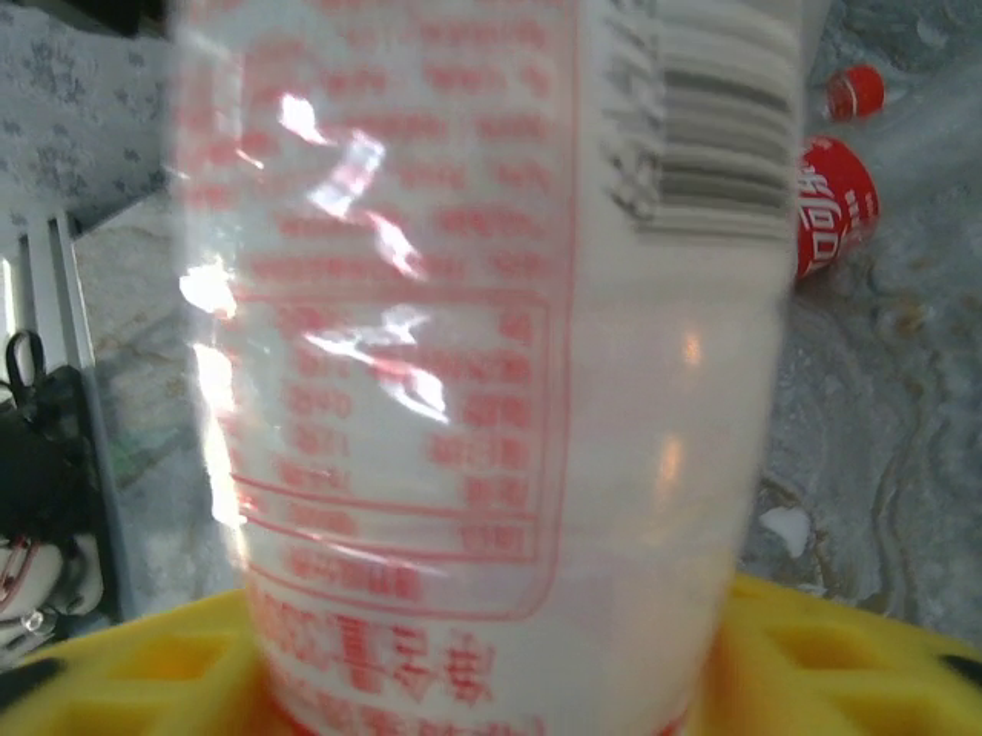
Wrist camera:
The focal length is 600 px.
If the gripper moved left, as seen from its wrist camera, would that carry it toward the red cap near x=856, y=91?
no
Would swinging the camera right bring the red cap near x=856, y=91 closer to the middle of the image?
yes
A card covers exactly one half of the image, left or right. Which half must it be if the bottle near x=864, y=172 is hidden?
right
